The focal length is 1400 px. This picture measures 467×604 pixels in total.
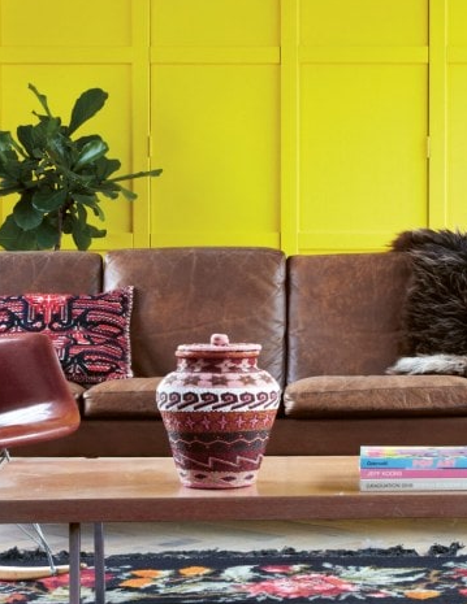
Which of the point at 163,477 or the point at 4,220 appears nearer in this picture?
the point at 163,477

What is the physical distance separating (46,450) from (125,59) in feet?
9.61

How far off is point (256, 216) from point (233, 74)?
699 millimetres

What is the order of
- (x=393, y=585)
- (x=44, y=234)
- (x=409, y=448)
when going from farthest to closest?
(x=44, y=234)
(x=393, y=585)
(x=409, y=448)

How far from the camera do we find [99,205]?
20.9 feet

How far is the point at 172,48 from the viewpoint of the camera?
6.72 meters

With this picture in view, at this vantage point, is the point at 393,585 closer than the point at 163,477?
No

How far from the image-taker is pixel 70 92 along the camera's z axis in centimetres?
676

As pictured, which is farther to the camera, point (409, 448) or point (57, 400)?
point (57, 400)

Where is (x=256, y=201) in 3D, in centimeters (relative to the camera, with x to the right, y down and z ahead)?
(11, -49, 682)

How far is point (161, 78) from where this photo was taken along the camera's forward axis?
675 cm

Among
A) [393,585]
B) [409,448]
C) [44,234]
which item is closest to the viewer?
[409,448]

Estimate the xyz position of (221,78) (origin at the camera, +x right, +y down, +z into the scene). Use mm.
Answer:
(-58, -1084, 6750)

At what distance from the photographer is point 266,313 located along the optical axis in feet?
15.8

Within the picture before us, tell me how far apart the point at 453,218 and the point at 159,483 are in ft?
13.5

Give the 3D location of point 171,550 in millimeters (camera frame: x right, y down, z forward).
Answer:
(-174, 696, 4024)

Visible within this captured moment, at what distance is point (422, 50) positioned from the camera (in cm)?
668

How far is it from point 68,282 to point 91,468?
5.69ft

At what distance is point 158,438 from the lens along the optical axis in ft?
14.0

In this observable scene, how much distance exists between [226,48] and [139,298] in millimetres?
2280

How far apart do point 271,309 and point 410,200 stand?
214cm

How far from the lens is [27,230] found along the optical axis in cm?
611

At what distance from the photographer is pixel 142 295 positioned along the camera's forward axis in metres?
4.81
